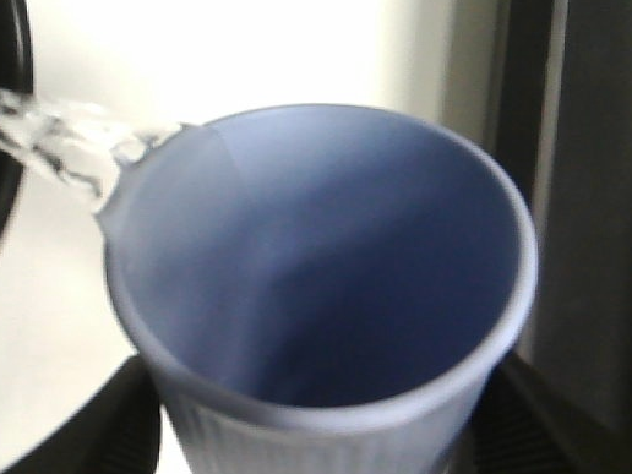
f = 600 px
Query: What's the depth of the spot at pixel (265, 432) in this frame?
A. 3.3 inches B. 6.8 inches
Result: A. 3.3 inches
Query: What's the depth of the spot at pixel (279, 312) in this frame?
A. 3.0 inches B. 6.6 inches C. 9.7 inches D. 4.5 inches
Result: B. 6.6 inches
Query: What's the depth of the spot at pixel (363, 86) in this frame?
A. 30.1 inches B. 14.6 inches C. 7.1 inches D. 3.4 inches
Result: B. 14.6 inches
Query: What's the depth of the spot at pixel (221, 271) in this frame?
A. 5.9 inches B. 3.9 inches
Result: A. 5.9 inches
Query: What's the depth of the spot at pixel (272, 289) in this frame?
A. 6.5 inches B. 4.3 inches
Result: A. 6.5 inches
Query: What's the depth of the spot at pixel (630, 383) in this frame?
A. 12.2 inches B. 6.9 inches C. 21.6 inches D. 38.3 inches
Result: A. 12.2 inches
